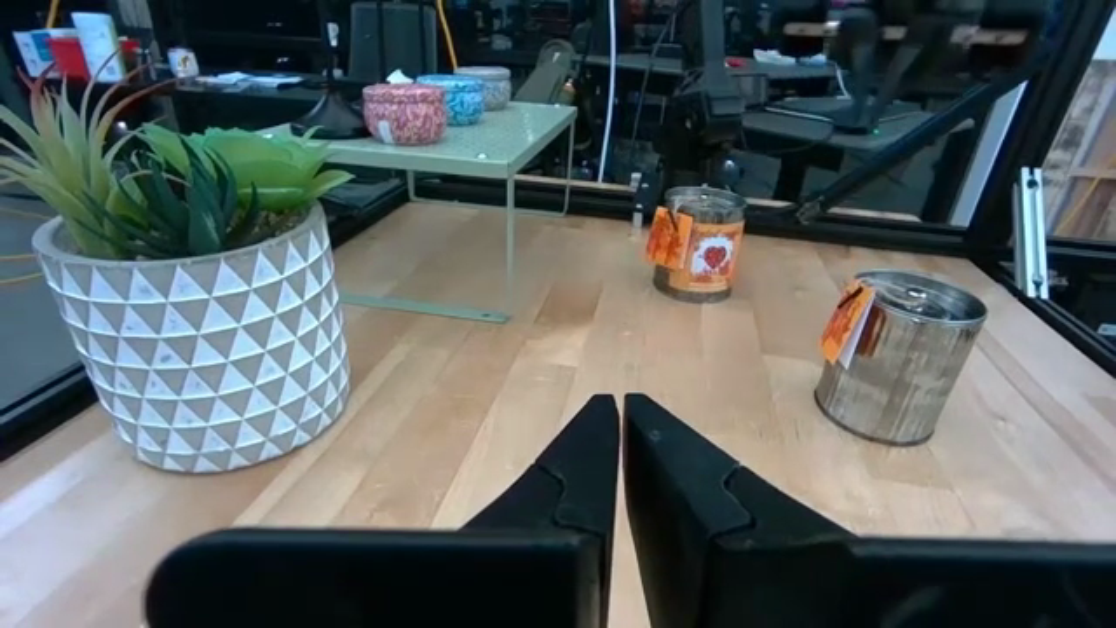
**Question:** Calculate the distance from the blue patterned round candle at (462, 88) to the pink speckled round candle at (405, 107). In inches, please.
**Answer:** approx 4.5 inches

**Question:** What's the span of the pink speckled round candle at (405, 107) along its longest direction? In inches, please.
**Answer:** Looks like 2.5 inches.

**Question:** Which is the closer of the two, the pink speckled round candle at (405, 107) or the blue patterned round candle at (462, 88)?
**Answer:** That would be the pink speckled round candle.

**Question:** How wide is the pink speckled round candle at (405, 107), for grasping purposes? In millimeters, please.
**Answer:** Around 43 millimeters, I'd say.

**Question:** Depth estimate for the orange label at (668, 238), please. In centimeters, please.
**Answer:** About 50.7 centimeters.

